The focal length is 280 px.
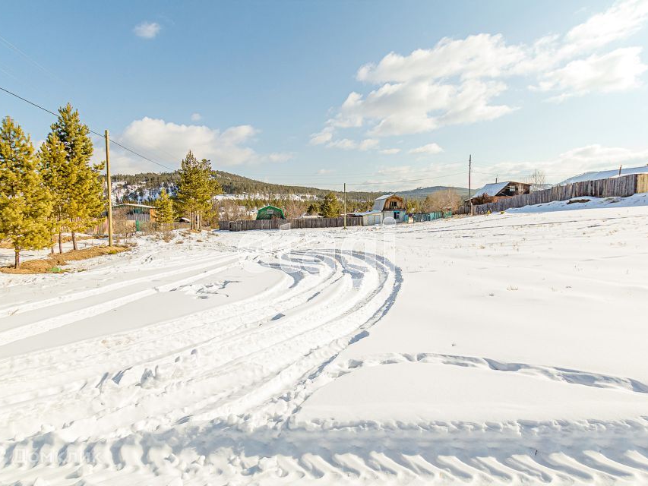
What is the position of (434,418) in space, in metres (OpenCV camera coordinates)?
(0.97, 1.55, 2.51)

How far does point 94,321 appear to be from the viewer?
541cm

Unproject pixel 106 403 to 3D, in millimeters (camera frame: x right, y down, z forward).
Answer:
(-2333, 1730, 3001)

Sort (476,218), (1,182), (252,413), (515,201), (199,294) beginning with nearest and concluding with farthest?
(252,413) < (199,294) < (1,182) < (476,218) < (515,201)

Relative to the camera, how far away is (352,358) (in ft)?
12.2

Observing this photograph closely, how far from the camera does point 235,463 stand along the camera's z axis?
2262 millimetres

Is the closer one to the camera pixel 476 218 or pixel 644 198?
pixel 644 198

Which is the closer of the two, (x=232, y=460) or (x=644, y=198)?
(x=232, y=460)

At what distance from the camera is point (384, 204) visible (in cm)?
6490

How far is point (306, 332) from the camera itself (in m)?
4.77

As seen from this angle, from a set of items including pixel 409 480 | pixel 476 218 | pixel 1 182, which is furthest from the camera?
pixel 476 218

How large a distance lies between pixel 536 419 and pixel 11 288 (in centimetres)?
1289

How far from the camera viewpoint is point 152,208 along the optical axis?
53935mm

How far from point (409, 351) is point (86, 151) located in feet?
86.8

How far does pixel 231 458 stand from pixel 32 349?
13.6 feet

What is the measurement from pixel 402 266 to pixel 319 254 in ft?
17.0

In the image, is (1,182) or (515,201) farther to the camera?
(515,201)

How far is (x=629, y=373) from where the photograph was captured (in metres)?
2.90

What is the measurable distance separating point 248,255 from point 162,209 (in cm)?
3178

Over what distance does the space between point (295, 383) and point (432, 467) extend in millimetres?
1618

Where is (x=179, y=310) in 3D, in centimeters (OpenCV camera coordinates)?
(-309, 145, 602)

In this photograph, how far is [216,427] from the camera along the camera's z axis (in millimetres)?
2634

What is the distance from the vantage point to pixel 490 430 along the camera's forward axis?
93.2 inches
